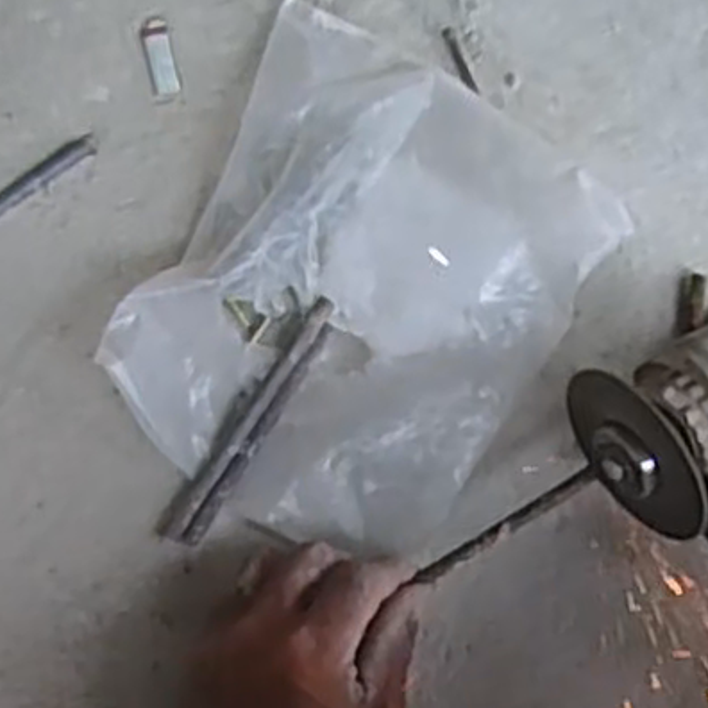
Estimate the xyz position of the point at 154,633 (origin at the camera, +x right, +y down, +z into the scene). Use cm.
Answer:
(-8.4, 11.9, 46.6)

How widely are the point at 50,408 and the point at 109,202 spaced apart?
0.09 metres

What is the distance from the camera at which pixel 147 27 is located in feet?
1.65

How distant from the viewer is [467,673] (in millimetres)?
485

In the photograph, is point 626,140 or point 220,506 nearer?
point 220,506

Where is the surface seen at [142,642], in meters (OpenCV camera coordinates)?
(-0.089, 0.122, 0.464)

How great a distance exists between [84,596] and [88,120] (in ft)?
0.67

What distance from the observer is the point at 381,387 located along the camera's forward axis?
0.48 m

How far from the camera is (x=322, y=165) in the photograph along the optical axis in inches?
18.46

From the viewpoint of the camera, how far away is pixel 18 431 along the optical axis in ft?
1.53

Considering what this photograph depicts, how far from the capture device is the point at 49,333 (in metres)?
0.48

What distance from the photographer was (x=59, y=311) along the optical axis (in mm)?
479

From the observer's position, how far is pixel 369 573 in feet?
1.45

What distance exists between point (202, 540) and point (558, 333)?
0.556ft

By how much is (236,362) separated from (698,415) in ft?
0.60

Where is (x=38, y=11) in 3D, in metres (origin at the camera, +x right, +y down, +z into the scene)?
(-0.136, -0.146, 0.495)

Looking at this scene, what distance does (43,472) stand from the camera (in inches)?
18.43

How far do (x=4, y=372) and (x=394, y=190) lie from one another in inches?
7.10

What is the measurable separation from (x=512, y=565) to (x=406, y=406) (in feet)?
0.28
